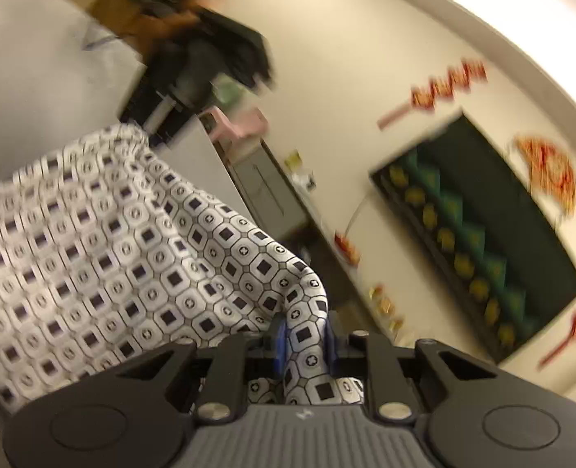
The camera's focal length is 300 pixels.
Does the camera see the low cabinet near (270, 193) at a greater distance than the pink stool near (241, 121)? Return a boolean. false
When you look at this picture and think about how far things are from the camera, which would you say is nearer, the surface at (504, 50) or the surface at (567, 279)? the surface at (567, 279)
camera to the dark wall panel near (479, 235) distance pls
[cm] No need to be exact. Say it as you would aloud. one hundred fifty-eight centimetres
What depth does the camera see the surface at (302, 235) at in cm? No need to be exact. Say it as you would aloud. one hundred eighty-five centimetres
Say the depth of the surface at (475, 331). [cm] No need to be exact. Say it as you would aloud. one hundred fifty-one centimetres
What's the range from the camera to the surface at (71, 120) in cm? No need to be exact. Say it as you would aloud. thirty-seven centimetres
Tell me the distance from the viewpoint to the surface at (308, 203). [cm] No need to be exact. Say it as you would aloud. one hundred ninety-two centimetres
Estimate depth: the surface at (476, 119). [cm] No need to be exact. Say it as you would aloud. one hundred seventy-nine centimetres
